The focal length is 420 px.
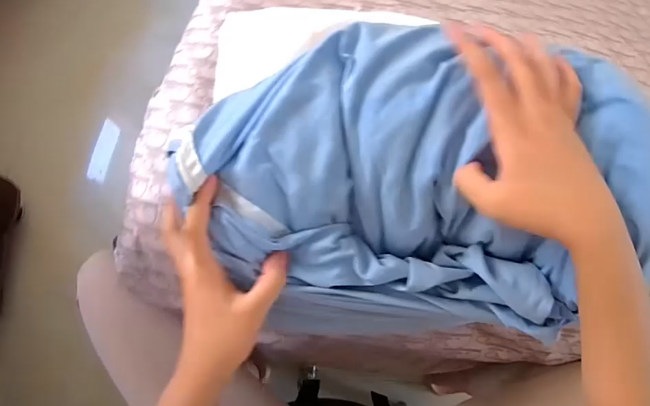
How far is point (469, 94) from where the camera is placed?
28.5cm

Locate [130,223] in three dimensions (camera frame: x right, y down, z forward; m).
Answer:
(-0.231, 0.030, 0.468)

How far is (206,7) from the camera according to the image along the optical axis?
1.735 ft

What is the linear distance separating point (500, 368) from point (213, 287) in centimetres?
51.6

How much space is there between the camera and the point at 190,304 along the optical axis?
1.082ft

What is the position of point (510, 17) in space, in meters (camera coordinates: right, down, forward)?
(0.272, -0.264, 0.530)

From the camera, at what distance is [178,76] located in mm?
496

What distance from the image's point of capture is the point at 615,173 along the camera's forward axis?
27.2 cm

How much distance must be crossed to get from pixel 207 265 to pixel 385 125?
0.17 meters

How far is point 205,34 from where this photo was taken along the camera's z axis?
51.9 cm

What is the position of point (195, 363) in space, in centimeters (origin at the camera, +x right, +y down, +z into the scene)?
(-10.5, 13.3, 31.7)

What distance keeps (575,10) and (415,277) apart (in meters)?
0.53

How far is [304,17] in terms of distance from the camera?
1.642 feet

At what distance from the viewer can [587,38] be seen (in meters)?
0.52

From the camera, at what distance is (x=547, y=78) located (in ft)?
0.89
